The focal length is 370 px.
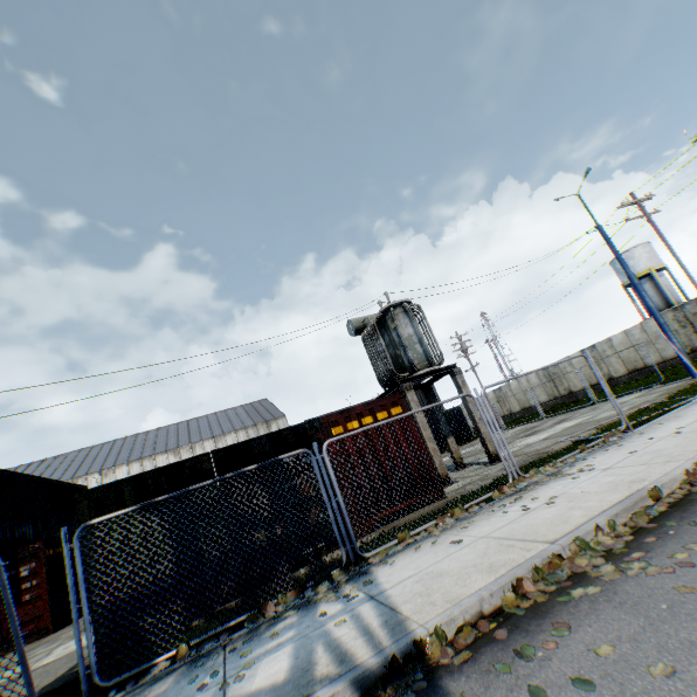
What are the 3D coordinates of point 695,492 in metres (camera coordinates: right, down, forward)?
(4.43, 1.86, 4.72)

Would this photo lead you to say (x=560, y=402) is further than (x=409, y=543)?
Yes

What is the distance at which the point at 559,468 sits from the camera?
7741 mm

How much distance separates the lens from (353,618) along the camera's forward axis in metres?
4.34

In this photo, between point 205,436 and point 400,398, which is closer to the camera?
point 400,398

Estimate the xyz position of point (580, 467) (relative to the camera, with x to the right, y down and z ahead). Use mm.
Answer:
(4689, 2416, 7482)

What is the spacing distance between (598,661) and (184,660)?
4.91 meters

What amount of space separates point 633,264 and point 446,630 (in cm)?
4908

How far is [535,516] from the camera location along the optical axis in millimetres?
5517

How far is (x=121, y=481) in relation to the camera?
7.78 m

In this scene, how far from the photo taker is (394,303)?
45.3ft

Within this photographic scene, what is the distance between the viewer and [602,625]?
2.92 m

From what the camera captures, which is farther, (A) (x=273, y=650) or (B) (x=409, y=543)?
(B) (x=409, y=543)

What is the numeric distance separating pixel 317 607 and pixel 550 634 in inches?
127

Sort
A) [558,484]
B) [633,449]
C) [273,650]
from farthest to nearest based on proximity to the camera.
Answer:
1. [633,449]
2. [558,484]
3. [273,650]

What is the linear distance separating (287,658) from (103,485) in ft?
18.9

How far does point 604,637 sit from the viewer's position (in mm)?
2774

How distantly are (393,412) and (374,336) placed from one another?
14.6 ft

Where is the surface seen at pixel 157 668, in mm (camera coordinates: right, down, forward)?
(-2510, 4217, 4871)

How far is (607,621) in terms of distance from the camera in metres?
2.94

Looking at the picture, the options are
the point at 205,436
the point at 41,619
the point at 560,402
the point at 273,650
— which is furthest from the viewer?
the point at 205,436

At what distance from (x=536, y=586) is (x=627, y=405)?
1428 centimetres

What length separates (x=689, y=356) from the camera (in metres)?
23.1
